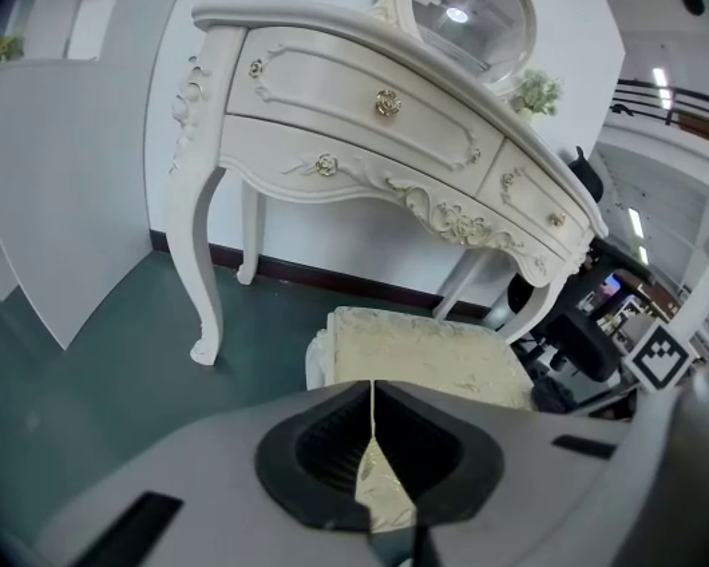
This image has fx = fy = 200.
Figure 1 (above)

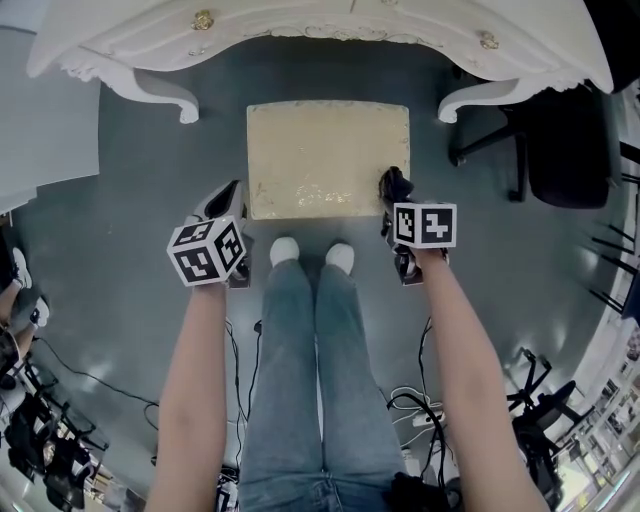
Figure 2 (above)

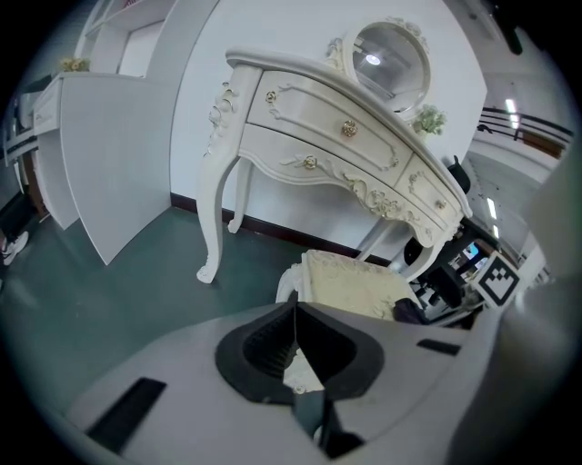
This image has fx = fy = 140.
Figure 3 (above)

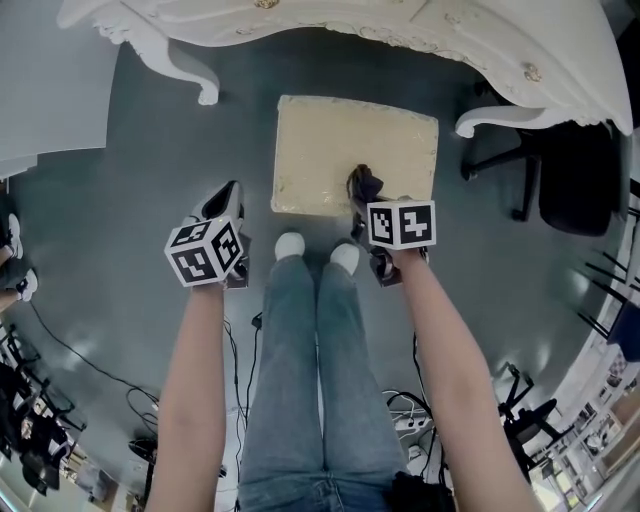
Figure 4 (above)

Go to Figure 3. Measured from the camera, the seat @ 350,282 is 241 mm away.
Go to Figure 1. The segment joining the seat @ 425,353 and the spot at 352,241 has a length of 637 mm.
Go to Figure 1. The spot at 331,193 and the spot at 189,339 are 647 mm apart.
